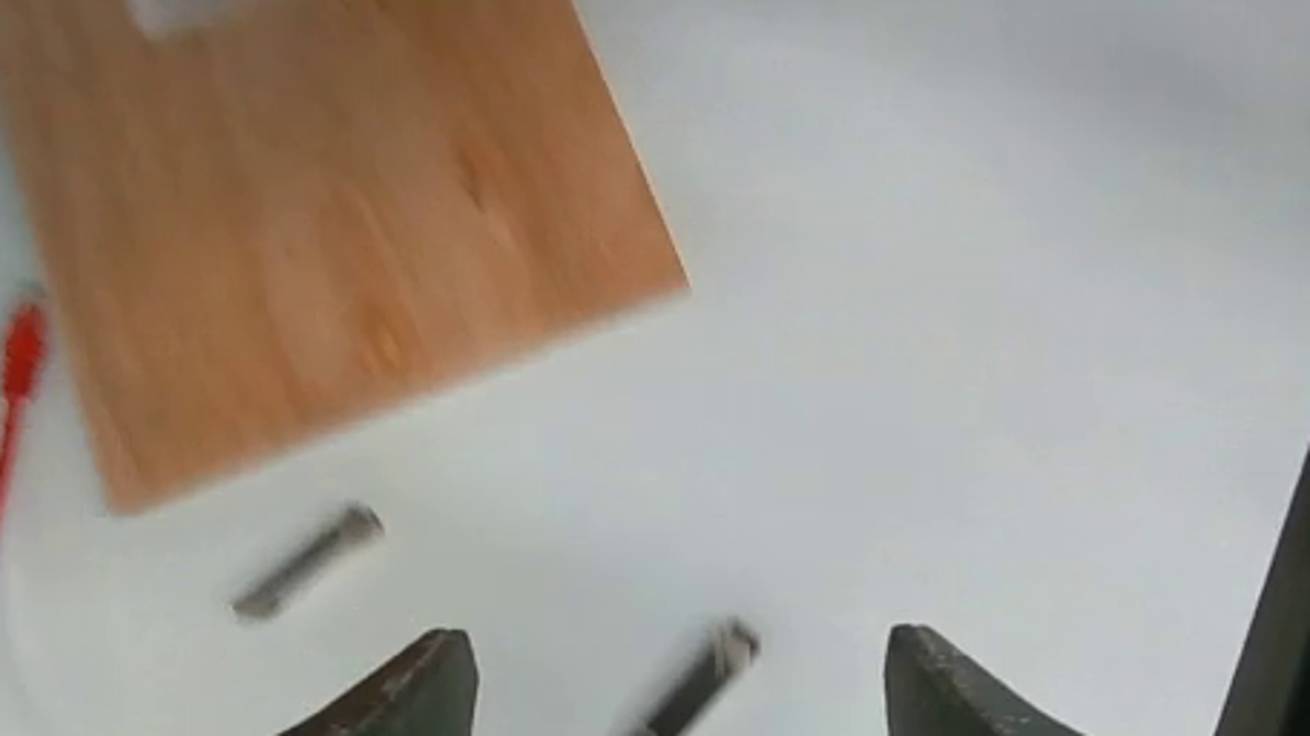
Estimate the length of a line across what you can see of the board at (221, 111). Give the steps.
Actual size ≈ 22.0 cm
Opposite edges: (15, 172), (572, 8)
Size in pixels = sqrt((572 - 15)^2 + (172 - 8)^2) = 581 px
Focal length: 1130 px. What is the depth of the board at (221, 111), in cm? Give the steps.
Depth = focal length * actual size / size in pixels = 1130 * 22.0 / 581 = 42.8 cm
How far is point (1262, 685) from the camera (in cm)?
37.0
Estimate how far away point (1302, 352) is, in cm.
38.8
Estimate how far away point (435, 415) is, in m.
0.403
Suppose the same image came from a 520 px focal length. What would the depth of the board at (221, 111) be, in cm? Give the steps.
Depth = focal length * actual size / size in pixels = 520 * 22.0 / 581 = 19.7 cm
